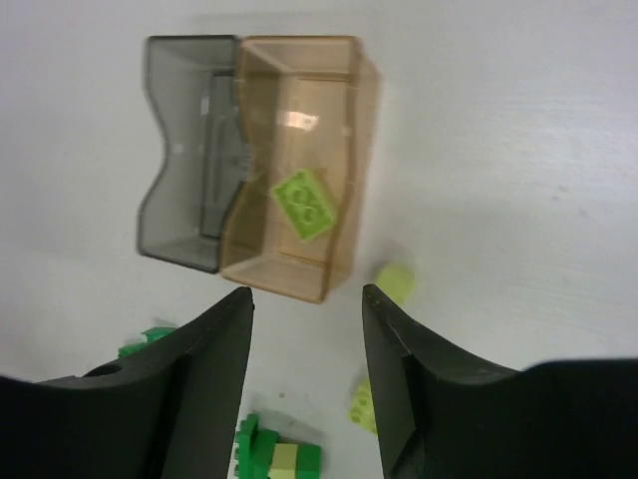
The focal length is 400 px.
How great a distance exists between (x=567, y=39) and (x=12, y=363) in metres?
0.667

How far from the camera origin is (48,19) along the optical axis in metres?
0.399

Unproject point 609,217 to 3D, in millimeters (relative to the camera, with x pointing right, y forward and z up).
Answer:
(175, 237, 15)

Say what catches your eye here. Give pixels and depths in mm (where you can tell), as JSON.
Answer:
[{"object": "orange-tan bin", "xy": [344, 150]}, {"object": "grey bin", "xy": [184, 150], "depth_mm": 329}]

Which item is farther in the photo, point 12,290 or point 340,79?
point 12,290

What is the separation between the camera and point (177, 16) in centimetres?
33.9

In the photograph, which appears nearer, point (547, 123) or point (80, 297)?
point (547, 123)

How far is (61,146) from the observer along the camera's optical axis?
0.416 m

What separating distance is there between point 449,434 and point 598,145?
0.248 meters

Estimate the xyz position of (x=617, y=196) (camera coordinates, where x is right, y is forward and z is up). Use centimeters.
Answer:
(17.8, 23.4, 2.8)

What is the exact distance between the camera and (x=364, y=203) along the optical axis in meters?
0.296

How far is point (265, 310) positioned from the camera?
13.44 inches

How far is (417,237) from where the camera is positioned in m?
0.284

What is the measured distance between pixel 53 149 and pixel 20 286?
0.594 ft

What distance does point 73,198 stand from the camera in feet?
1.372

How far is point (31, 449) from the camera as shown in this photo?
0.134ft

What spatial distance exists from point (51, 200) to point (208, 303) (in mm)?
232

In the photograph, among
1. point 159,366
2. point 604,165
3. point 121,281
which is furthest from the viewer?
point 121,281
